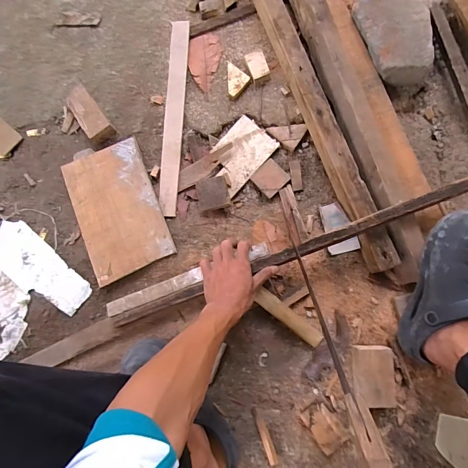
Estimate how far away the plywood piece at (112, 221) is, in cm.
70.2
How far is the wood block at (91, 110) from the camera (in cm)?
72.5
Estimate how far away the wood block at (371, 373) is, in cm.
60.2
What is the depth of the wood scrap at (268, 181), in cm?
69.9
